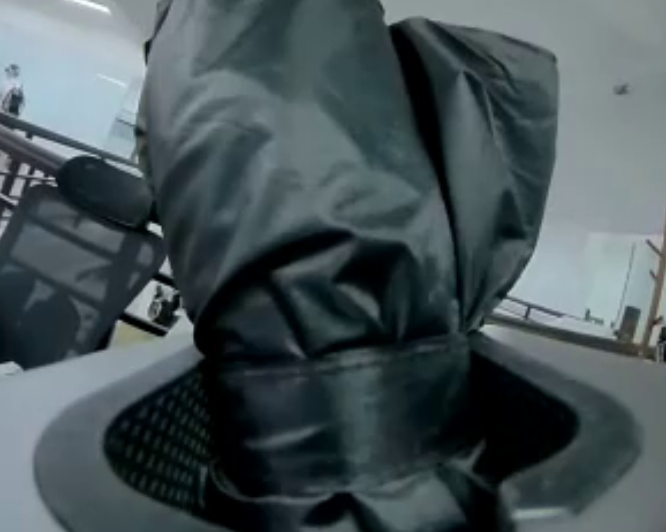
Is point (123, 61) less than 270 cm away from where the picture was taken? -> no
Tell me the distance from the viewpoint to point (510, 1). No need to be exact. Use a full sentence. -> The distance from the camera to point (510, 1) is 231 cm.
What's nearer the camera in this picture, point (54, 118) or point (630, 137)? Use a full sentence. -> Of point (54, 118) and point (630, 137), the shallower in depth is point (630, 137).
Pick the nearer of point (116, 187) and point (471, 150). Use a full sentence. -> Comparing how far point (116, 187) and point (471, 150) are from the camera, the nearer is point (471, 150).
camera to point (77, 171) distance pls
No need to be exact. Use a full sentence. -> Relative to the camera, point (77, 171) sits at a depth of 90 cm.
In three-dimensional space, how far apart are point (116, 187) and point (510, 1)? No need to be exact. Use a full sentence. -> As the crow flies, point (116, 187) to point (510, 1) is 343 cm.
